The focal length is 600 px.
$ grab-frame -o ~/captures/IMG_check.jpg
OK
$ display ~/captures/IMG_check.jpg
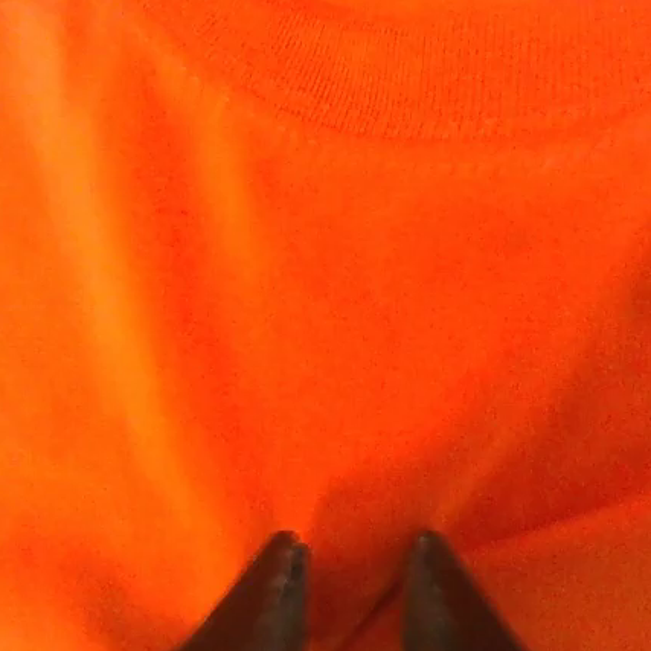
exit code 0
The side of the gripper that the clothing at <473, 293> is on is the right.
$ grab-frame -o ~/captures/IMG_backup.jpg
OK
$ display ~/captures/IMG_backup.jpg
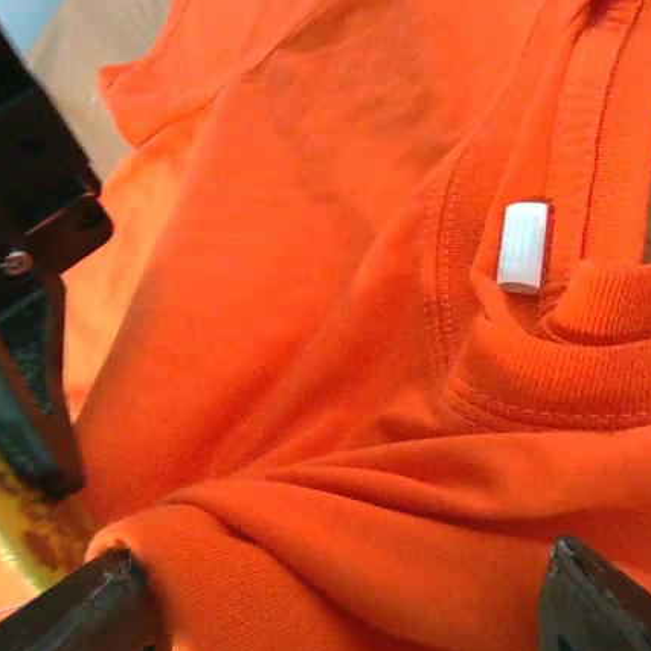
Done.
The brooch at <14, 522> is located 5 cm from the end effector's fingertips.
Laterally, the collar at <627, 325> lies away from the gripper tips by 6 cm to the right.
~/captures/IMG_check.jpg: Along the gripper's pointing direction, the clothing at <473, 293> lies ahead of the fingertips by 2 cm.
